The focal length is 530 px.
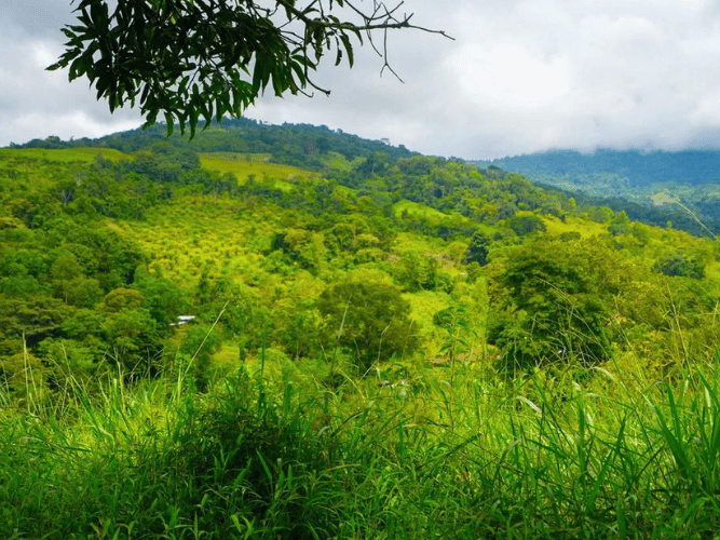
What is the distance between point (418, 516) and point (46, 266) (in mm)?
45802

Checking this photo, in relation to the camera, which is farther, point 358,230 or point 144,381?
point 358,230

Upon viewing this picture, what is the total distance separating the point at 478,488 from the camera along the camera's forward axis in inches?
54.4

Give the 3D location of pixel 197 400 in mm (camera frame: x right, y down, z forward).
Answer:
(-615, 490, 1987)

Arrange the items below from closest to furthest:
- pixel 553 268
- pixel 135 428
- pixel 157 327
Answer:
pixel 135 428
pixel 553 268
pixel 157 327

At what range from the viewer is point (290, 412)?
1720 mm

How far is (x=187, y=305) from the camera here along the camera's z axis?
4250 cm

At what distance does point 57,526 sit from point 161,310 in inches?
1578

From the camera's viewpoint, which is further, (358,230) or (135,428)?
(358,230)

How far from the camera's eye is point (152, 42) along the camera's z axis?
1.71m

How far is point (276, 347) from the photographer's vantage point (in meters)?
36.1

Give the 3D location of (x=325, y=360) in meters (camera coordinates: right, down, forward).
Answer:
(-0.15, 0.38, 2.22)

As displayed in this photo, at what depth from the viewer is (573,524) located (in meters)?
1.17

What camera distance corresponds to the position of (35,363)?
66.5 ft

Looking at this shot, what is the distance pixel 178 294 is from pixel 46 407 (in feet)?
138

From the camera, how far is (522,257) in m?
19.5

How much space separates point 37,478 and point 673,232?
73.3 meters

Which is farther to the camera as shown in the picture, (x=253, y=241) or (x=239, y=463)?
(x=253, y=241)

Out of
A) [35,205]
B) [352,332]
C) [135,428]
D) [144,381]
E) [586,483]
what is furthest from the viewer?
[35,205]

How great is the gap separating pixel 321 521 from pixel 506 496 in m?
0.48

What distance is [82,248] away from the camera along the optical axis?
48428 millimetres

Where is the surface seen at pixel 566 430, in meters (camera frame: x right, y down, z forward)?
(0.60, 0.46, 1.56)

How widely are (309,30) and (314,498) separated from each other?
1411 millimetres
